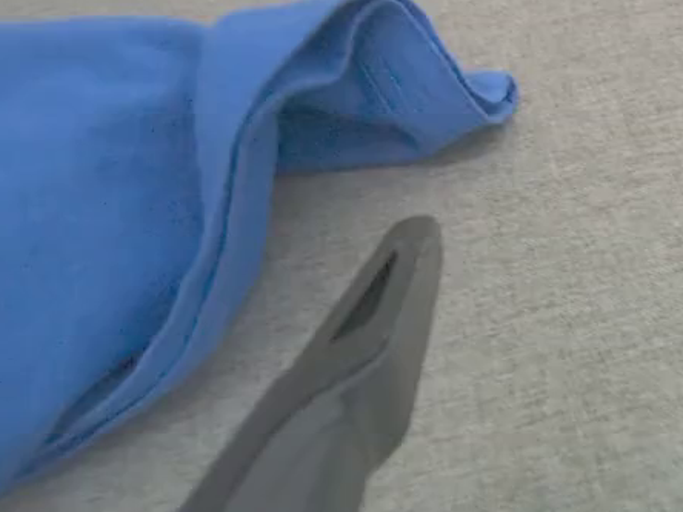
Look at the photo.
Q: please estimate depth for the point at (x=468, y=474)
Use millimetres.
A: 158 mm.
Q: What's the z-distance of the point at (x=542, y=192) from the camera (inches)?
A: 7.2 in from the camera.
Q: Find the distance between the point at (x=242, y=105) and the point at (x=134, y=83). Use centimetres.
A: Straight line: 4.1 cm.
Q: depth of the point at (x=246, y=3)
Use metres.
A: About 0.263 m.
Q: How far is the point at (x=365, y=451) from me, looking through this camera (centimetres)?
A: It's 8.6 cm away.
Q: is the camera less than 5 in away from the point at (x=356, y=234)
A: No
